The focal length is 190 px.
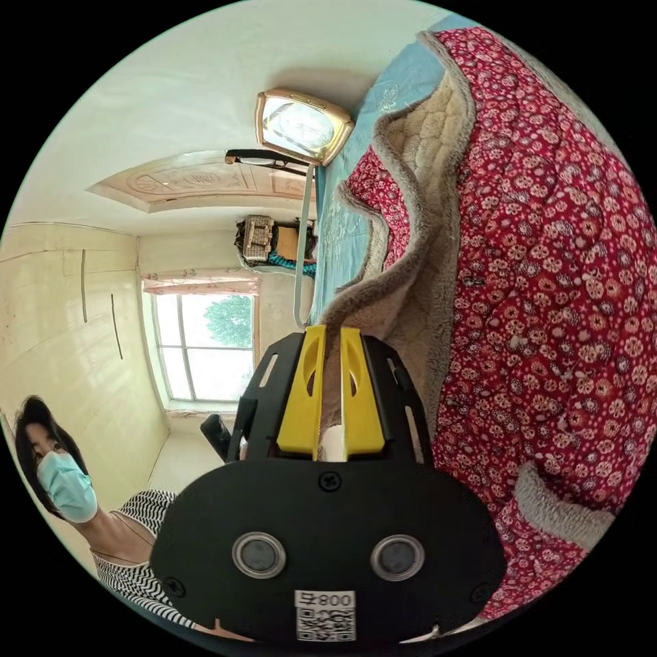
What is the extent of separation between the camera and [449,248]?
0.14 metres

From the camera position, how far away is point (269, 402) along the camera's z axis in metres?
0.07

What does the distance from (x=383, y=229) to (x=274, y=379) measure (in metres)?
0.28

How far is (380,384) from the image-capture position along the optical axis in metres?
0.08

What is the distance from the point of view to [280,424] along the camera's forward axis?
6.6cm

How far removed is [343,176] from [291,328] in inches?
101.96

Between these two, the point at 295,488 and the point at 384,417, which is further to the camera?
the point at 384,417

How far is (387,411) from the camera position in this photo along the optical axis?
7.0cm

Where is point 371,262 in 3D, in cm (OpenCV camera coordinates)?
(6.7, -12.3, 30.7)

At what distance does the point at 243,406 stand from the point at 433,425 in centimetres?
17.7

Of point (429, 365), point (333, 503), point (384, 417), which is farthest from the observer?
point (429, 365)

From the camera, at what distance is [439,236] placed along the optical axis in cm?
14.9

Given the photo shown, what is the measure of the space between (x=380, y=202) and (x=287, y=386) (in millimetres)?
266

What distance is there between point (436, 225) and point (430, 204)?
27 mm

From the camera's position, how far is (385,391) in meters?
0.08

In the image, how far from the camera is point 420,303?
165mm

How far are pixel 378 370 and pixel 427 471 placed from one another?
0.05 meters

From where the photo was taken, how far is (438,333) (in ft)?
0.51

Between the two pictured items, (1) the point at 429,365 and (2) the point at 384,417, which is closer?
(2) the point at 384,417

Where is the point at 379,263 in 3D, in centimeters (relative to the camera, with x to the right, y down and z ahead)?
(7.3, -11.2, 28.1)

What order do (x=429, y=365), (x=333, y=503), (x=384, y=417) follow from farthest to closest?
(x=429, y=365) > (x=384, y=417) > (x=333, y=503)

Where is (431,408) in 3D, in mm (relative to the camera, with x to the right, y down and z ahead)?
(96, 72, 164)
